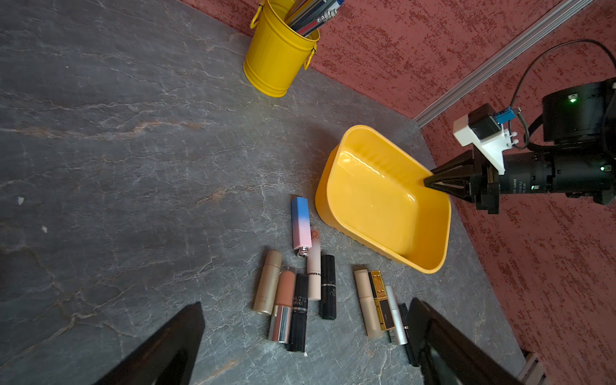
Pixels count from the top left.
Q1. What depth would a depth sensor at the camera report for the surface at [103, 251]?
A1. 19.4 centimeters

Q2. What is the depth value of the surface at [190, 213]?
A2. 24.7 centimeters

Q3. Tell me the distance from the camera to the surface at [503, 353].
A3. 49.0 centimeters

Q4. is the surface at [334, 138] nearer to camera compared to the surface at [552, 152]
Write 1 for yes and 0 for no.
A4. 0

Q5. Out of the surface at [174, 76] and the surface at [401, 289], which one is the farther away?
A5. the surface at [401, 289]

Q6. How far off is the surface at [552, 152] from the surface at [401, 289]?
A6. 29.4 centimeters

